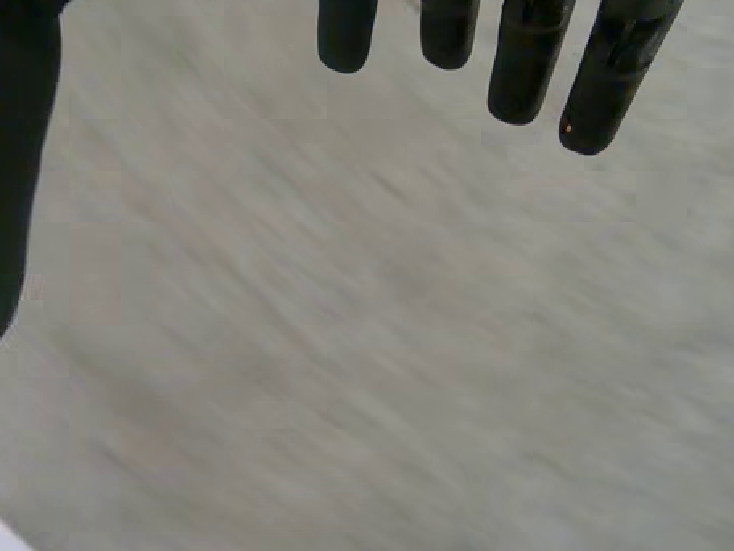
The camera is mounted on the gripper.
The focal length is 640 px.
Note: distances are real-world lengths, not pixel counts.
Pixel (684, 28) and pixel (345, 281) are 369mm apart.
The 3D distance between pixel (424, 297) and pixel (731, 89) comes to 331mm.
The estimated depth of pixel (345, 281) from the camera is 553mm.
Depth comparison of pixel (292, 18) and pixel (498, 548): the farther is pixel (498, 548).
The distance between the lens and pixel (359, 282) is 555mm.
